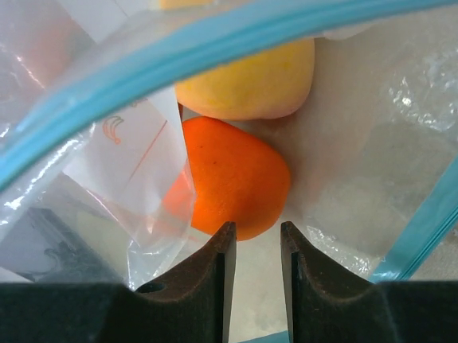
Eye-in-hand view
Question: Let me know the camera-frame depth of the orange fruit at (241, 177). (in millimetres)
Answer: Maybe 161mm.

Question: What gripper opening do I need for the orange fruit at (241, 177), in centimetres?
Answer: My estimate is 5.3cm.

